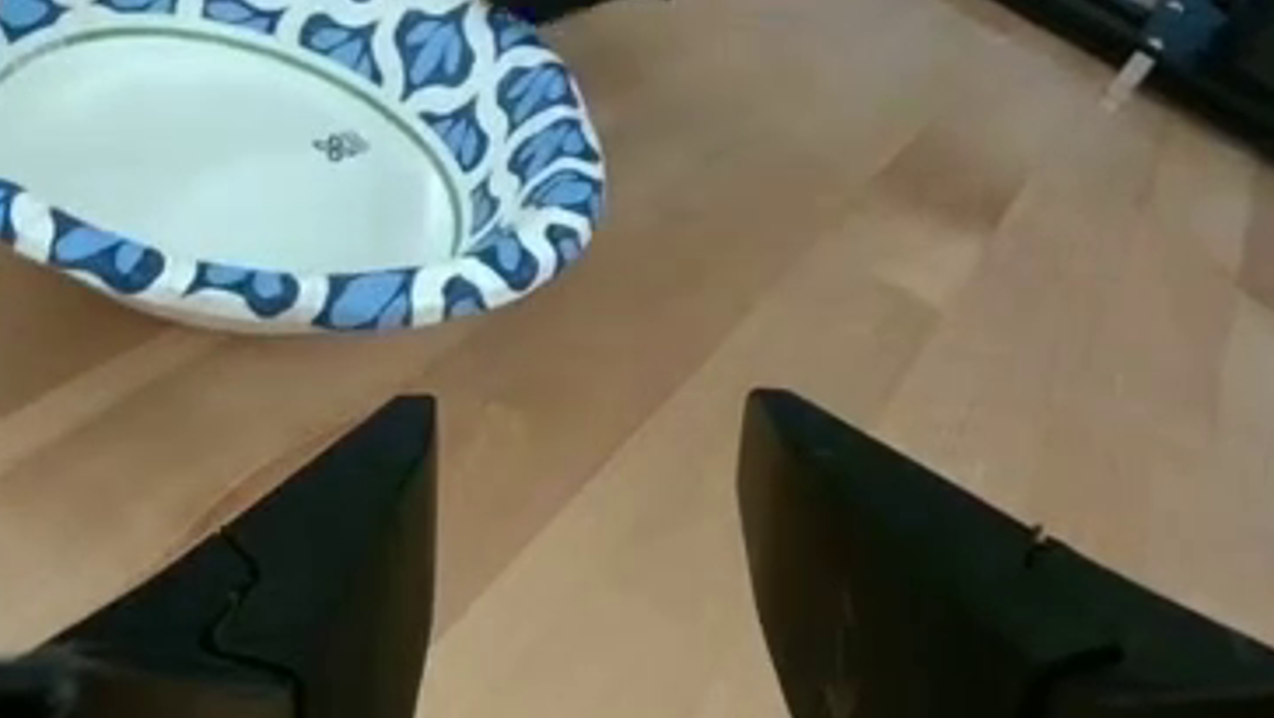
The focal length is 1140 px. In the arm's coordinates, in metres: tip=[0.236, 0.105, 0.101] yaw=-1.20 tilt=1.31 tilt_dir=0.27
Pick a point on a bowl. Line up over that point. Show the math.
Bowl: pixel (204, 92)
Spot straight below the gripper: below the picture
Offset right in the picture: about -0.062 m
Offset up in the picture: about 0.204 m
Picture right, in the arm's axes = (cos(yaw), sin(yaw)) = (cos(-1.20), sin(-1.20)) = (0.362, -0.932)
Picture up, in the arm's axes = (-sin(yaw), cos(yaw)) = (0.932, 0.362)
Move = offset right * picture right + offset up * picture up = -0.062 * (0.362, -0.932) + 0.204 * (0.932, 0.362) = (0.168, 0.132) m
Goal = tip + move = (0.236, 0.105) + (0.168, 0.132) = (0.404, 0.237) m
Distance to move = sqrt(0.168^2 + 0.132^2) = 0.214 m
Lined up before the move (within 0.02 m)? 0.214 >= 0.02, so no
